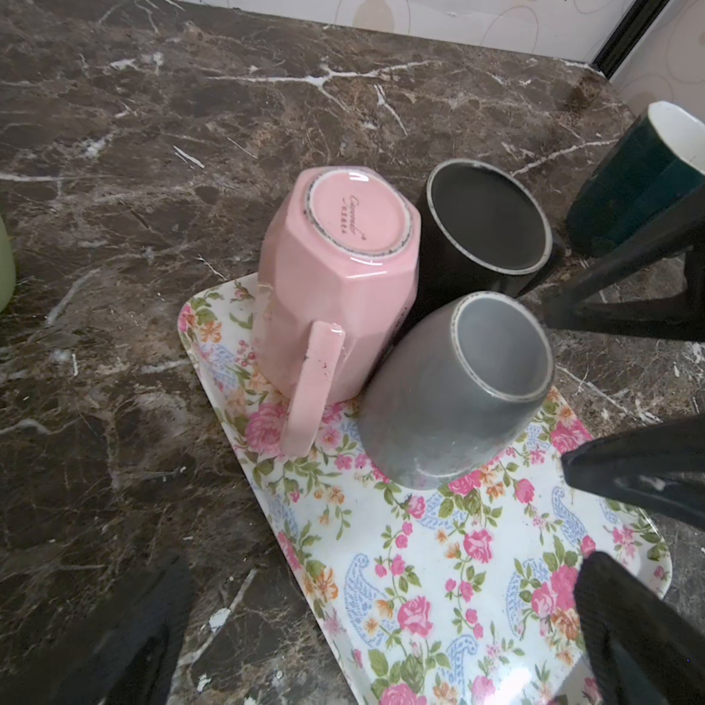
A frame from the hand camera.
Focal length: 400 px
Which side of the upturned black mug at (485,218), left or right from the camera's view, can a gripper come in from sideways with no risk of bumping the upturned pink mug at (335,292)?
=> right
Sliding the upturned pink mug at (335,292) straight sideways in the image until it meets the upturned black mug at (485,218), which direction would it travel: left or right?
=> right
